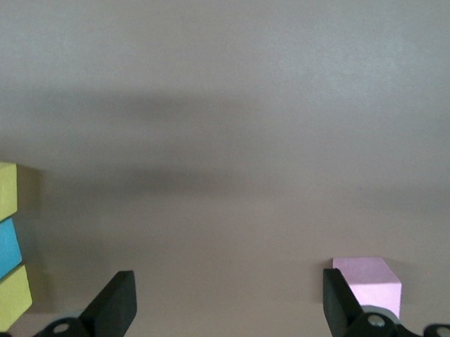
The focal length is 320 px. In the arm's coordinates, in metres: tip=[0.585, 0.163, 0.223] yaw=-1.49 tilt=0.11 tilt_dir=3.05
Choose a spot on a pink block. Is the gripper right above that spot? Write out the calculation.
Pink block: pixel (374, 285)
Spot straight below the gripper: (243, 163)
Offset right in the picture ~ 0.149 m
Offset up in the picture ~ -0.131 m
Picture right, in the arm's axes = (cos(yaw), sin(yaw)) = (cos(-1.49), sin(-1.49)) = (0.081, -0.997)
Picture up, in the arm's axes = (-sin(yaw), cos(yaw)) = (0.997, 0.081)
Move = offset right * picture right + offset up * picture up = 0.149 * (0.081, -0.997) + (-0.131) * (0.997, 0.081) = (-0.119, -0.159) m
Target = tip + move = (0.585, 0.163) + (-0.119, -0.159) = (0.466, 0.004) m
Length of the move = sqrt((-0.119)**2 + (-0.159)**2) = 0.199 m
Lined up (within 0.02 m)? 0.199 >= 0.02, so no
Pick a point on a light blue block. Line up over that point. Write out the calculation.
Light blue block: pixel (3, 252)
Spot straight below the gripper: (243, 163)
Offset right in the picture ~ -0.292 m
Offset up in the picture ~ -0.101 m
Picture right, in the arm's axes = (cos(yaw), sin(yaw)) = (cos(-1.49), sin(-1.49)) = (0.081, -0.997)
Picture up, in the arm's axes = (-sin(yaw), cos(yaw)) = (0.997, 0.081)
Move = offset right * picture right + offset up * picture up = -0.292 * (0.081, -0.997) + (-0.101) * (0.997, 0.081) = (-0.124, 0.283) m
Target = tip + move = (0.585, 0.163) + (-0.124, 0.283) = (0.461, 0.446) m
Length of the move = sqrt((-0.124)**2 + 0.283**2) = 0.309 m
Lined up already (within 0.02 m)? 0.309 >= 0.02, so no
